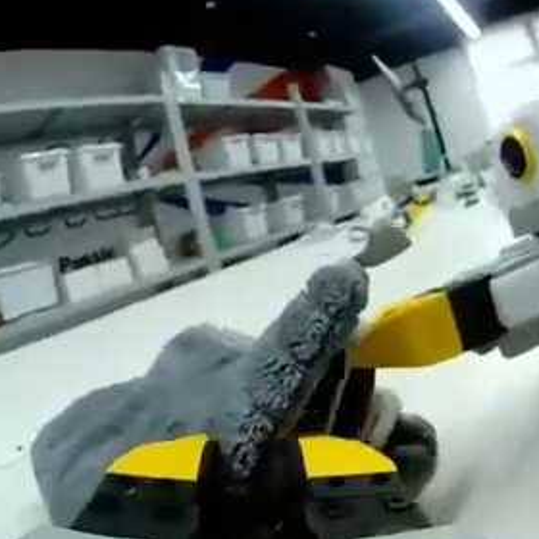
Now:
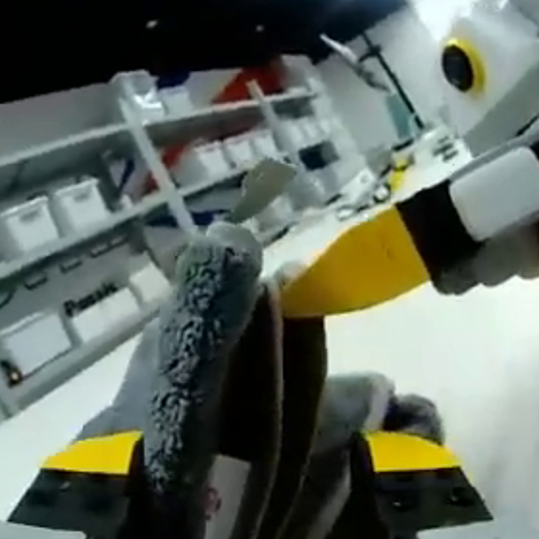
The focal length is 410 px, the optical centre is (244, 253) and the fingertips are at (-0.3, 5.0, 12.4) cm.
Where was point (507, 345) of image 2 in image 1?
[501, 385]
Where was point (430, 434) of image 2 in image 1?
[428, 455]
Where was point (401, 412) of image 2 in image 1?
[405, 431]
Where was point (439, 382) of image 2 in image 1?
[436, 405]
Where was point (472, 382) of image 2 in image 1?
[460, 408]
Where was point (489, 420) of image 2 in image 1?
[467, 444]
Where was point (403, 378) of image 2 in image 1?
[408, 399]
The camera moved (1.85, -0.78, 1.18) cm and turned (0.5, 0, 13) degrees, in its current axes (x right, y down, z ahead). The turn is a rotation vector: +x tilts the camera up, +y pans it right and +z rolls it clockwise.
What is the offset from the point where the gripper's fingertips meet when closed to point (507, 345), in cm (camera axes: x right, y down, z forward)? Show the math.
Same point in image 1: (501, 385)
Lens distortion: too large to triangulate
Estimated depth ~ 20.0 cm
Right of the camera ~ 15.4 cm
Down from the camera ~ 5.4 cm
Offset = (right, down, depth) - fingertips = (15.4, 5.4, 20.0) - (-0.3, 5.0, 12.4) = (15.7, 0.4, 7.6) cm
Would closing now pinch that exact spot? no
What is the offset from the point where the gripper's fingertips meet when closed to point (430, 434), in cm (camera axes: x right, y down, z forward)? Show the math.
Same point in image 1: (428, 455)
Lens distortion: too large to triangulate
Estimated depth ~ 15.7 cm
Right of the camera ~ 8.3 cm
Down from the camera ~ 8.1 cm
Offset = (right, down, depth) - fingertips = (8.3, 8.1, 15.7) - (-0.3, 5.0, 12.4) = (8.6, 3.1, 3.3) cm
Would closing now pinch that exact spot? no
